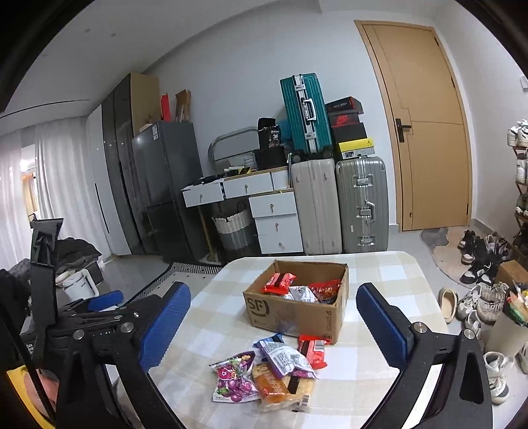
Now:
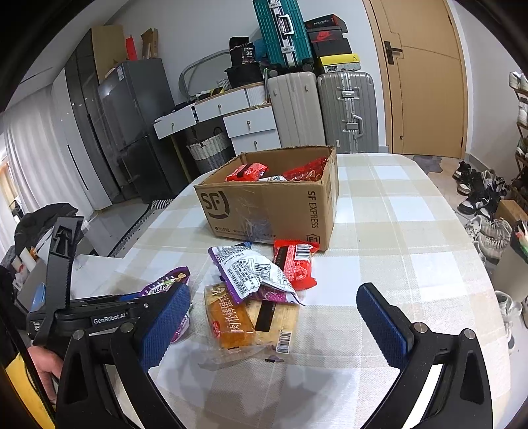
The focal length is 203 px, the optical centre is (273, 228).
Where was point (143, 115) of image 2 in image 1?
[172, 176]
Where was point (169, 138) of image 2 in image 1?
[196, 207]
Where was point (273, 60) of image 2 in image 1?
[297, 146]
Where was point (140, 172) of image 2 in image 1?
[164, 232]
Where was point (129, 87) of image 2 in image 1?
[162, 149]
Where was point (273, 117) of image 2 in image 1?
[294, 202]
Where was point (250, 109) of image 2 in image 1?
[274, 192]
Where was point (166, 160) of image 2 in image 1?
[191, 227]
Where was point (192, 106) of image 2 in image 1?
[221, 182]
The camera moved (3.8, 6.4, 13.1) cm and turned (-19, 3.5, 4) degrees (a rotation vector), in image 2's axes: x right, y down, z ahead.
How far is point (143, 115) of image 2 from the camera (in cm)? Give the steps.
Same point in image 1: (172, 176)
Lens distortion: too large to triangulate
Depth: about 125.2 cm
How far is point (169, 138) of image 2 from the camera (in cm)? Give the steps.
Same point in image 1: (196, 207)
Lens distortion: too large to triangulate
Depth: about 146.2 cm
